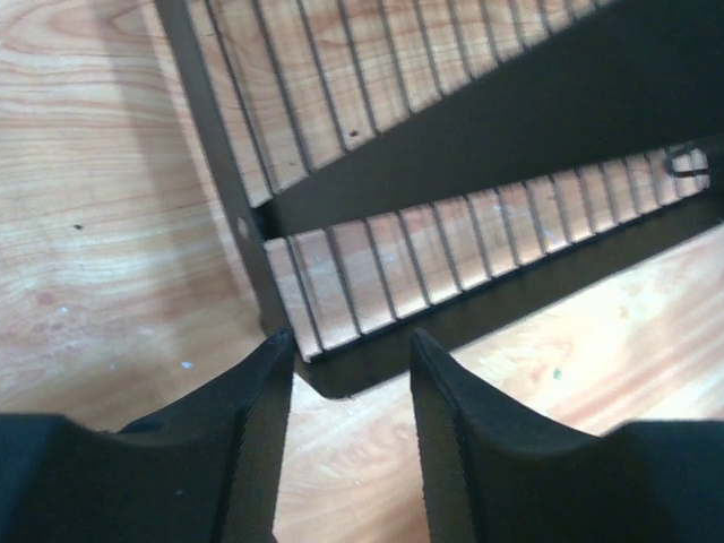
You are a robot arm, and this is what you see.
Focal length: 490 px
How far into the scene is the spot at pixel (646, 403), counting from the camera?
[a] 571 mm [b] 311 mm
[b]

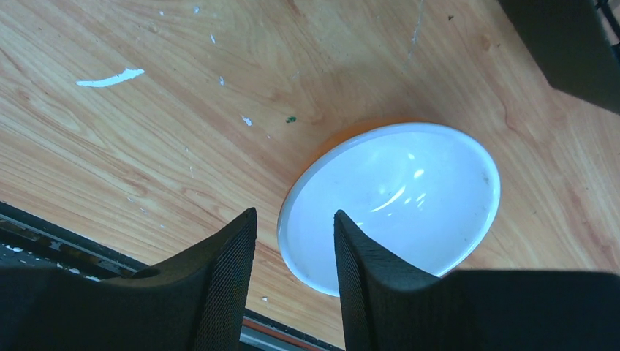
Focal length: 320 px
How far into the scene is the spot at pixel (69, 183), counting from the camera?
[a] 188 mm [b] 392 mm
[a]

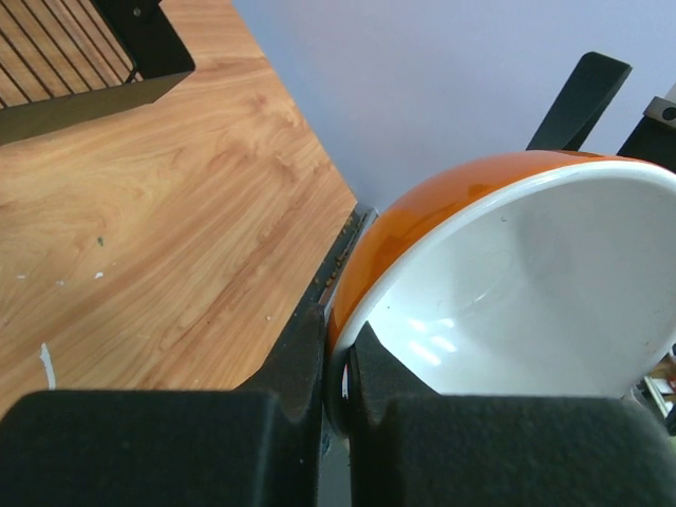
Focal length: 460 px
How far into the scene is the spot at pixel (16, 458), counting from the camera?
31 mm

